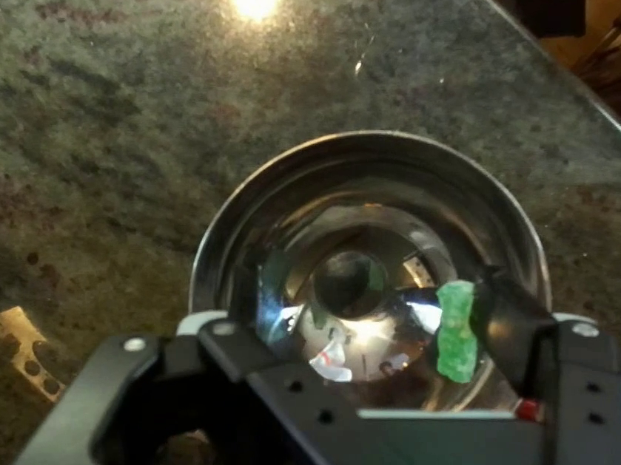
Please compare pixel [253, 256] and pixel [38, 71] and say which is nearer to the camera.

Pixel [253, 256]

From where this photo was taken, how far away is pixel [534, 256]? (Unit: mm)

Roughly 186 mm

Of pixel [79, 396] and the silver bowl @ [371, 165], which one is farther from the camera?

The silver bowl @ [371, 165]

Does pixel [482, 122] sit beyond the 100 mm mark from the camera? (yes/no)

Yes

